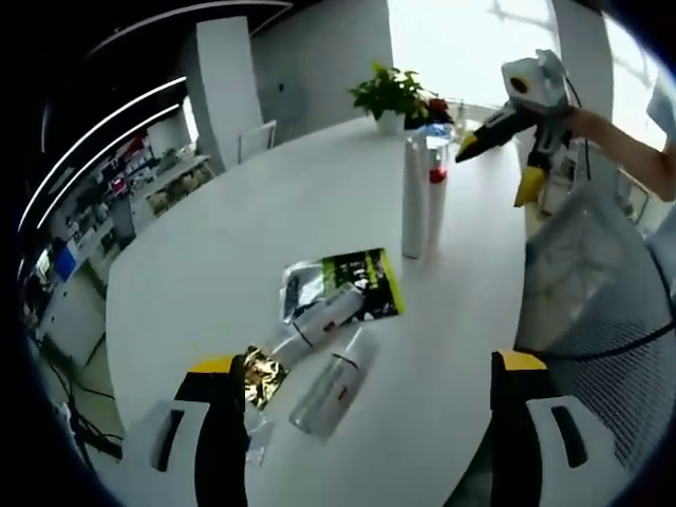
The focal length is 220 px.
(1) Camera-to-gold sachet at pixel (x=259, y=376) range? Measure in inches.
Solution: 8.4 in.
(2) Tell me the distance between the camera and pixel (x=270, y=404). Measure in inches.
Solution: It's roughly 7.4 in from the lens.
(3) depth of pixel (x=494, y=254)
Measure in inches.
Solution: About 12.2 in.
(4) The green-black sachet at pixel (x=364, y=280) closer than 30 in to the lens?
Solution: yes
